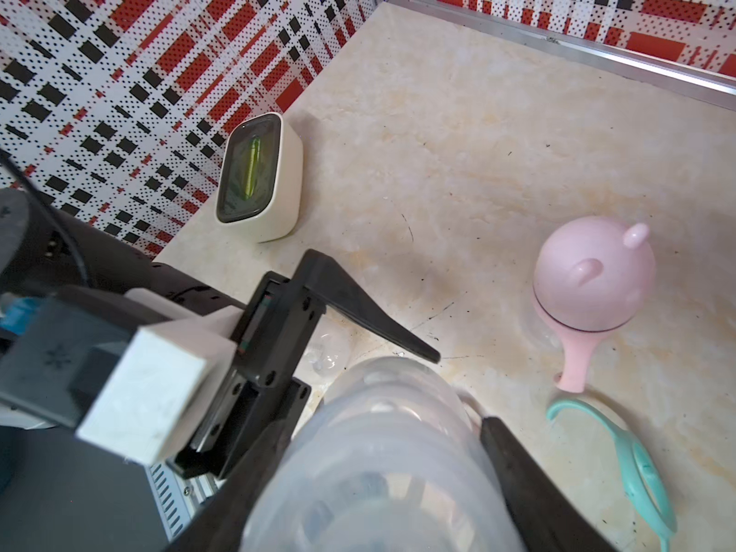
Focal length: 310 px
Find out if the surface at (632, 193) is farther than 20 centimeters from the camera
Yes.
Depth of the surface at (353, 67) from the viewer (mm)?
606 millimeters or so.
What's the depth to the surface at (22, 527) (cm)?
It's about 52.4 centimeters away.
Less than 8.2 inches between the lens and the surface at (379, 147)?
No.
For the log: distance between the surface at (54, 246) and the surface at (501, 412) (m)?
I'd say 0.372 meters.
